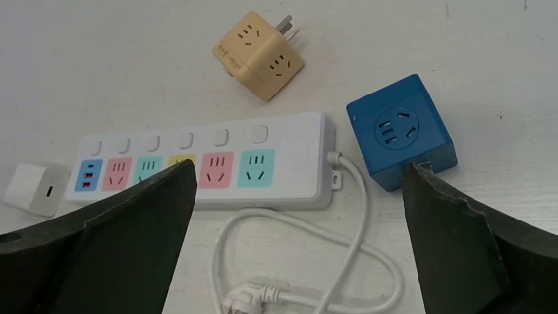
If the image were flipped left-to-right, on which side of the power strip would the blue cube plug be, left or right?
left
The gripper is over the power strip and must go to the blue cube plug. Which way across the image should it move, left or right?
right
